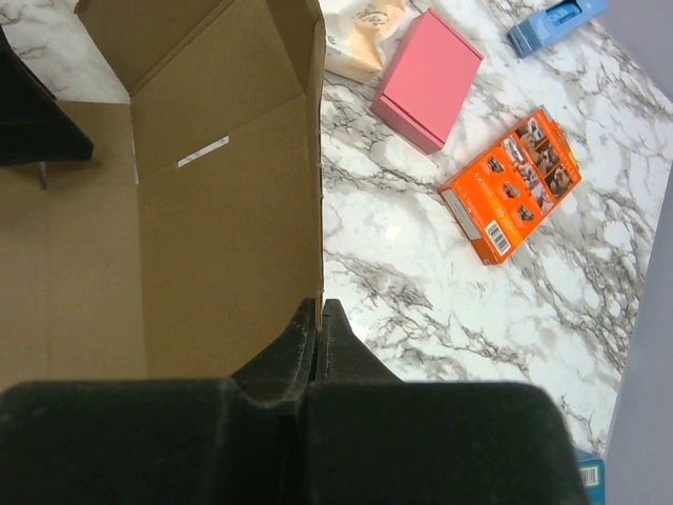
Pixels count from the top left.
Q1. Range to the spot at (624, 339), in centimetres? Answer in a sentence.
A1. The spot at (624, 339) sits 52.5 cm from the camera.

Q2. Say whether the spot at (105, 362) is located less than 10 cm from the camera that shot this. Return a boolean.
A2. False

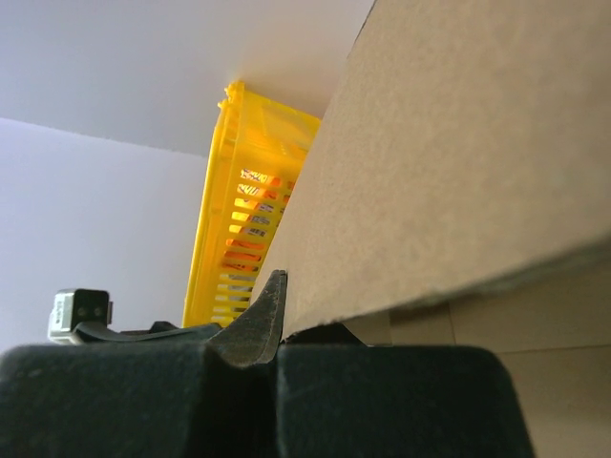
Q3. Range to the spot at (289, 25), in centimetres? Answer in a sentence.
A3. The spot at (289, 25) sits 58.7 cm from the camera.

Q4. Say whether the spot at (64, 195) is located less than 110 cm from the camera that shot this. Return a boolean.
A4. True

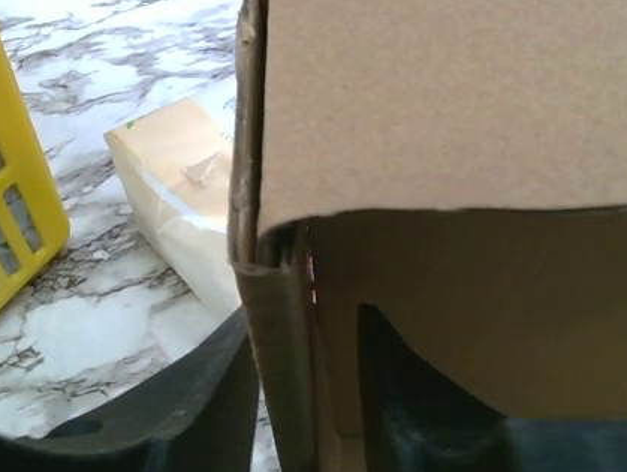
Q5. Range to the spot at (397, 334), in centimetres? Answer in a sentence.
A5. The spot at (397, 334) sits 11.8 cm from the camera.

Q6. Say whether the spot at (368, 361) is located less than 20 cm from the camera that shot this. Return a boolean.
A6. True

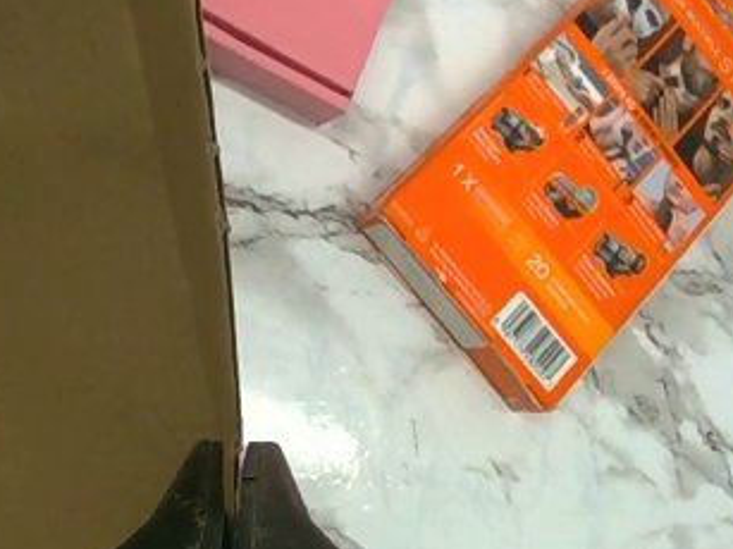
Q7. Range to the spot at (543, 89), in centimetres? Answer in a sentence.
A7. The spot at (543, 89) sits 36.6 cm from the camera.

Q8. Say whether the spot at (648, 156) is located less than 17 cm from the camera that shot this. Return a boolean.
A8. False

